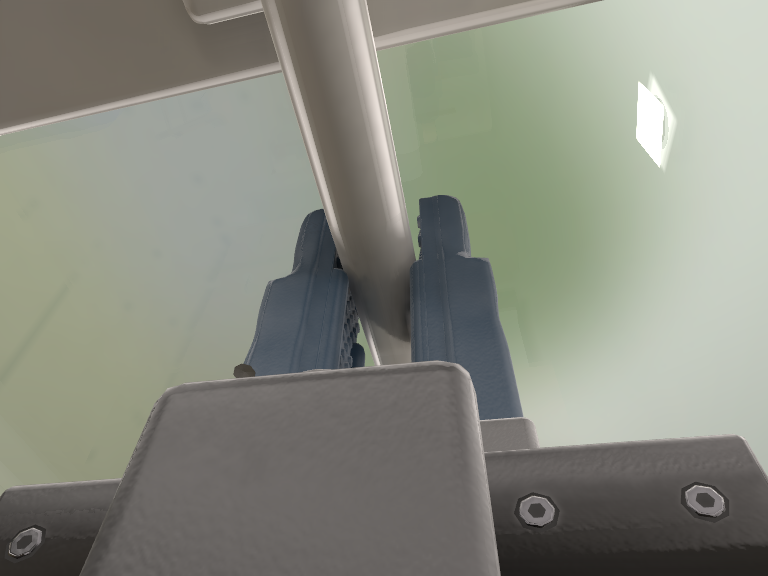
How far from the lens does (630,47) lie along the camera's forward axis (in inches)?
9.40

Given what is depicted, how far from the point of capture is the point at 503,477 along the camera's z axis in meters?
0.070

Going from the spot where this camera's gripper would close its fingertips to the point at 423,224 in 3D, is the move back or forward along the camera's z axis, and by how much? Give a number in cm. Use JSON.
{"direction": "back", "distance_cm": 2.0}

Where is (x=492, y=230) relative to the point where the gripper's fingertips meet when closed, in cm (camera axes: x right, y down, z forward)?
(5.2, -1.7, 13.2)

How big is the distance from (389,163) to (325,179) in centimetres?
1.3

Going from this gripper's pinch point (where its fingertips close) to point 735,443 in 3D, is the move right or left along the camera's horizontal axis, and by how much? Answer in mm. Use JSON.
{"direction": "right", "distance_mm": 40}

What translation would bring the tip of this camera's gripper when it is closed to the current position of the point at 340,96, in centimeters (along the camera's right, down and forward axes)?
(-0.9, -2.3, -5.4)

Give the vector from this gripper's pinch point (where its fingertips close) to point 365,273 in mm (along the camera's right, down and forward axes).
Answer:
(-5, 8, -31)

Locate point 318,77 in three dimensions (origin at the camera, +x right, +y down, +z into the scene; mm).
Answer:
(-11, -36, 102)

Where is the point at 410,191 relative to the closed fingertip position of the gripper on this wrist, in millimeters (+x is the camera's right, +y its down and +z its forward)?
(11, -34, 120)

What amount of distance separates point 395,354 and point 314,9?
3.07 inches

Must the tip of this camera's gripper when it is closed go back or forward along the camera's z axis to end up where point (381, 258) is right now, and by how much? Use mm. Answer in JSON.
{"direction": "back", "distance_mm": 33}

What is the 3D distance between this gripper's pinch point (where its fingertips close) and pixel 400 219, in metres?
0.036

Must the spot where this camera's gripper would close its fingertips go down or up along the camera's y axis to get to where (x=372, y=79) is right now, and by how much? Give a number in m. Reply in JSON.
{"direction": "up", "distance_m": 0.026}

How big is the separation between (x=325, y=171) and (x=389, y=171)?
1.3 centimetres

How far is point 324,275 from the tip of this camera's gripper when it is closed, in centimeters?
3.5

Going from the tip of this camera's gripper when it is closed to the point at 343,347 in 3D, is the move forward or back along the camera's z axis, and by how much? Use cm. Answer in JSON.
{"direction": "back", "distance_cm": 2.6}

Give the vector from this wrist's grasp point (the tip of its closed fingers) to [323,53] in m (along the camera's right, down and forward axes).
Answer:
(-0.011, -0.028, -0.058)

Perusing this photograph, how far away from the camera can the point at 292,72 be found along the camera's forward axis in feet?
0.339

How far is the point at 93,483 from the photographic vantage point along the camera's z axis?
0.078 meters
